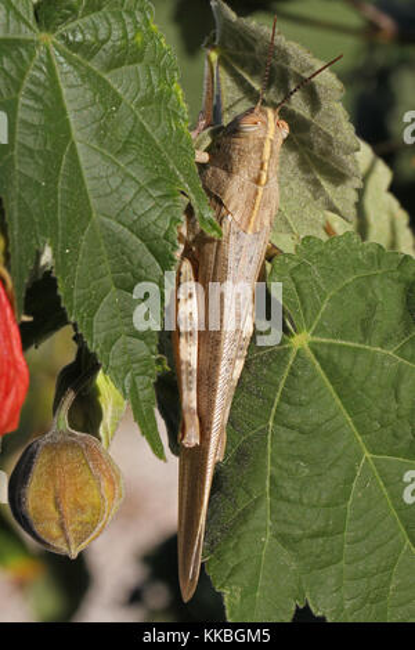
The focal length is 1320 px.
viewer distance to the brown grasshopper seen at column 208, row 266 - 15.6 centimeters
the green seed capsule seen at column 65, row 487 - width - 1.3 centimeters
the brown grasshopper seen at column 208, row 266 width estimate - 0.8 centimeters
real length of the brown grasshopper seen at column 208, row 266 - 6.9 centimeters
